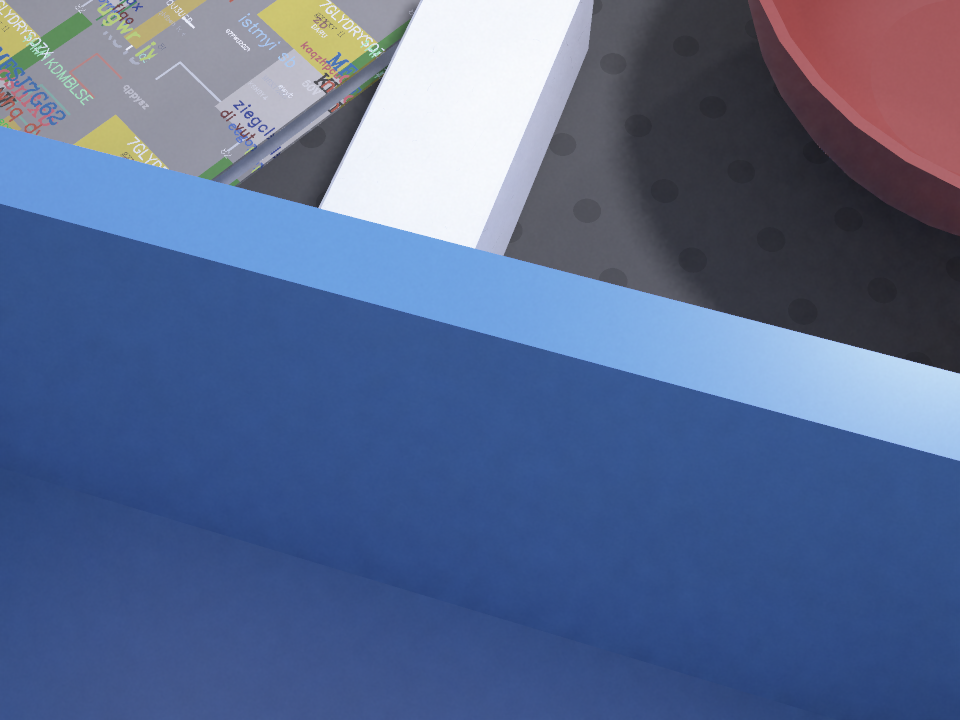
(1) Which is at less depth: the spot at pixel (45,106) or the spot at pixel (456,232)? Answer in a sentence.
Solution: Of the spot at pixel (45,106) and the spot at pixel (456,232), the one in front from the camera's view is the spot at pixel (456,232).
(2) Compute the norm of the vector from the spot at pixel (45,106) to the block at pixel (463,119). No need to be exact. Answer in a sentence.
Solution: Taking depth into account, the spot at pixel (45,106) and the block at pixel (463,119) are 130mm apart.
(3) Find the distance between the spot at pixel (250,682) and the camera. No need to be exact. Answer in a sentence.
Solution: The estimated depth of the spot at pixel (250,682) from the camera is 271mm.
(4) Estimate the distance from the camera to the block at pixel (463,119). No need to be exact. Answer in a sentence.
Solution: The camera depth at the block at pixel (463,119) is 287mm.
